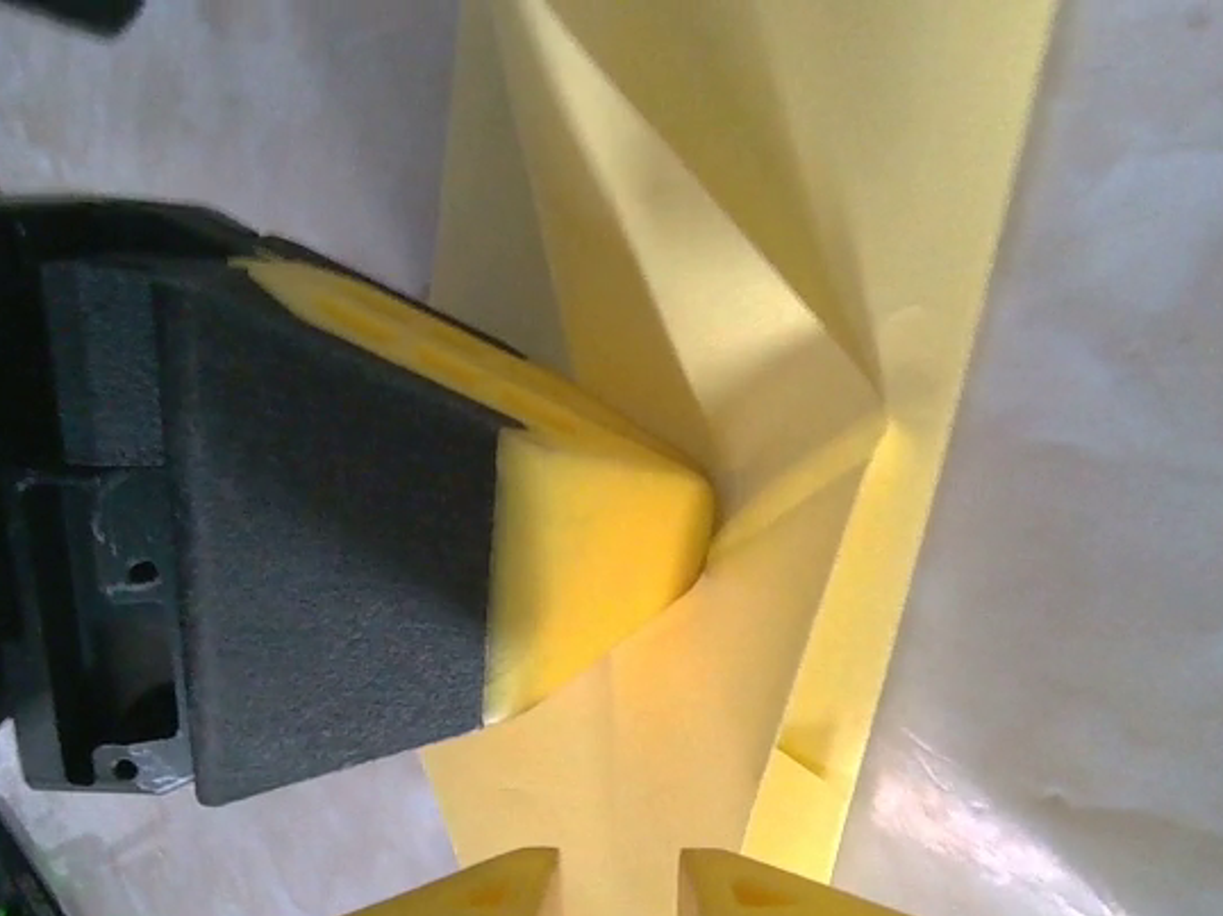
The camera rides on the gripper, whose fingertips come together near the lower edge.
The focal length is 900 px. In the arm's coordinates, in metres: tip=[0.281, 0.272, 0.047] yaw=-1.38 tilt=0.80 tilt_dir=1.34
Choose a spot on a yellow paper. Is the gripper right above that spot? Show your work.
Yellow paper: at (764, 192)
Where the gripper would land: (806, 788)
Error right in the image ≈ -0.007 m
Error up in the image ≈ 0.077 m
Image right, in the arm's axes = (cos(yaw), sin(yaw)) = (cos(-1.38), sin(-1.38)) = (0.190, -0.982)
Image up, in the arm's axes = (-sin(yaw), cos(yaw)) = (0.982, 0.190)
Move = error right * image right + error up * image up = -0.007 * (0.190, -0.982) + 0.077 * (0.982, 0.190) = (0.074, 0.022) m
New position = tip + move = (0.281, 0.272) + (0.074, 0.022) = (0.355, 0.294) m
Distance to move = sqrt(0.074^2 + 0.022^2) = 0.077 m
Lined up (within 0.02 m)? 0.077 >= 0.02, so no
